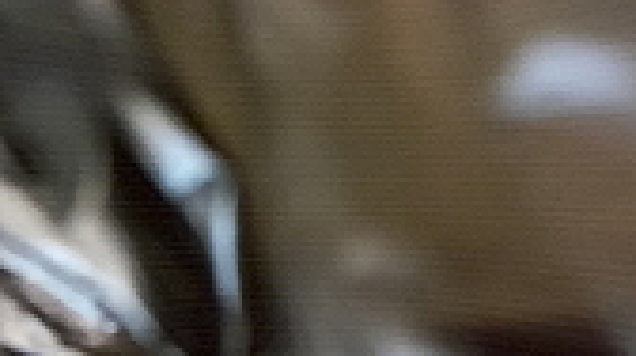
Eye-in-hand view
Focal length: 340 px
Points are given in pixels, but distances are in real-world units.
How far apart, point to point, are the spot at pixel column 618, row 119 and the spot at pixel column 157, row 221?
Approximately 189 mm
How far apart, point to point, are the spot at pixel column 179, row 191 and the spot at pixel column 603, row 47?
Approximately 172 mm
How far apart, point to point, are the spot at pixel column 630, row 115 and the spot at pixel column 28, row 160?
Approximately 273 mm
